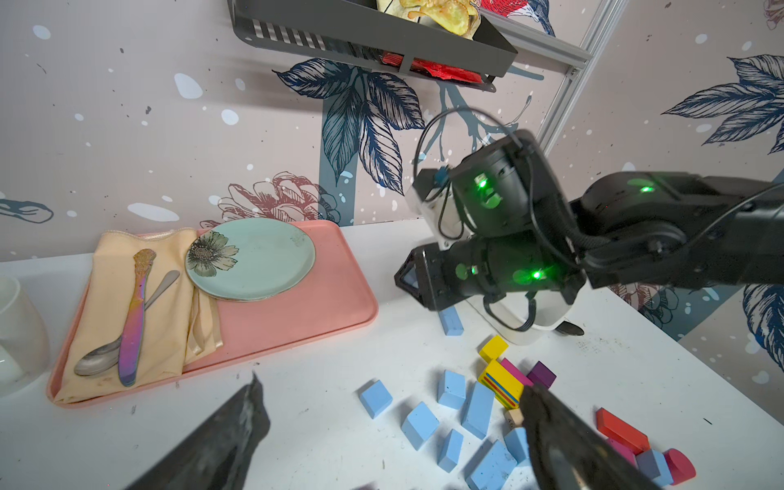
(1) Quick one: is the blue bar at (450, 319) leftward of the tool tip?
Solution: No
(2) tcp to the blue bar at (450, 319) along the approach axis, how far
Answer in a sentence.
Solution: The approach depth from the fingertips to the blue bar at (450, 319) is about 0.298 metres.
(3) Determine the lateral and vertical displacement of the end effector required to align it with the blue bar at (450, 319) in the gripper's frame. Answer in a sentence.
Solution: The gripper should go 0.102 metres to the right and 0.238 metres down.
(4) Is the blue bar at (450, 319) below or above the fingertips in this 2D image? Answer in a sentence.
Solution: In the 2D image, the blue bar at (450, 319) is above the fingertips.
